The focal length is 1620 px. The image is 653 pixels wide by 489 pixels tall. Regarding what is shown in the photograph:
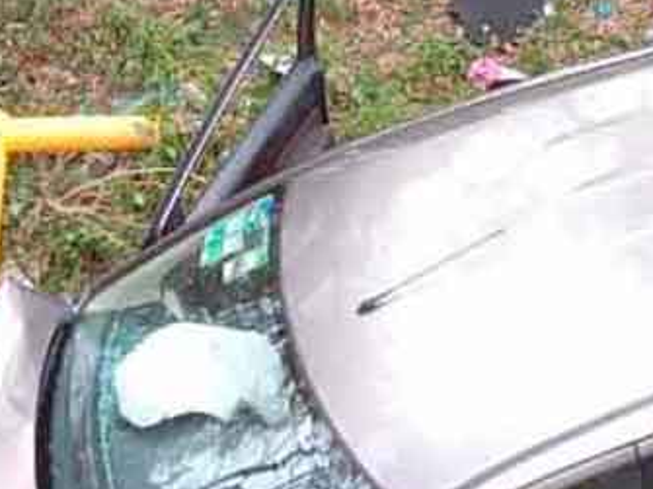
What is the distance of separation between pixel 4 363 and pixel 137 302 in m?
0.40

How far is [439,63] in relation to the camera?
6.27m

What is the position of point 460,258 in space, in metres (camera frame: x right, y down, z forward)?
(0.32, 0.03, 3.90)

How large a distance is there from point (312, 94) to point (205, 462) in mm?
1473

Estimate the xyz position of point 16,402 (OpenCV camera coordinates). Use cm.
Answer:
(-81, 41, 426)

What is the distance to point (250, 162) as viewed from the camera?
476 cm

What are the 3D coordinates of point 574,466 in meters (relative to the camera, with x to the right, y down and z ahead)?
(0.54, 0.49, 3.56)

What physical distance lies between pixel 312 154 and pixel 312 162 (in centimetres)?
58

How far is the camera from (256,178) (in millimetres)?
4776

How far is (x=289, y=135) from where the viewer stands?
4.90 meters

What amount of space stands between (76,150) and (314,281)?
2041 millimetres

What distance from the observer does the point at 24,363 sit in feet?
14.3

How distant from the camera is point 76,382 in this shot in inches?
165

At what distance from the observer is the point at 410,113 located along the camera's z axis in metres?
6.06

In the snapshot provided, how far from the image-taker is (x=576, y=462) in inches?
140

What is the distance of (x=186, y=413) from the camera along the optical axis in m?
3.93

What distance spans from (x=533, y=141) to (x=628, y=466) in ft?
3.19

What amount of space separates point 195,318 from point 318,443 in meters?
0.58
